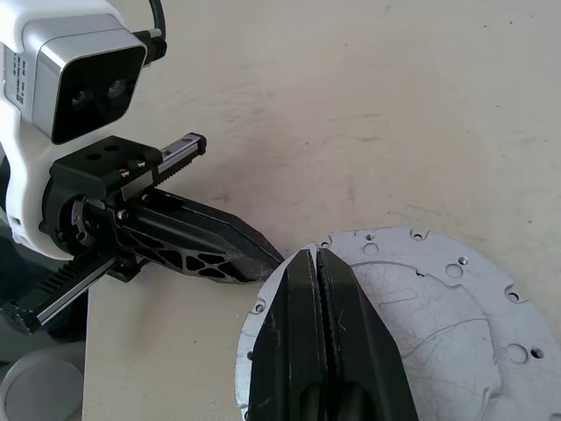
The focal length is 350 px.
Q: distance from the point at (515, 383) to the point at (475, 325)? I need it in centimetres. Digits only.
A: 1.4
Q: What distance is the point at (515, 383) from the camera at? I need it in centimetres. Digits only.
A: 7.7
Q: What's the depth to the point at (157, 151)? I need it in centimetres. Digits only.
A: 15.3
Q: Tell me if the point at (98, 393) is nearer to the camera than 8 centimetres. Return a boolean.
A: false
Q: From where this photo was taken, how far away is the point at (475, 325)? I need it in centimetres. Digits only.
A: 8.5
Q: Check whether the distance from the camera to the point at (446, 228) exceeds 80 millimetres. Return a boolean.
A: true
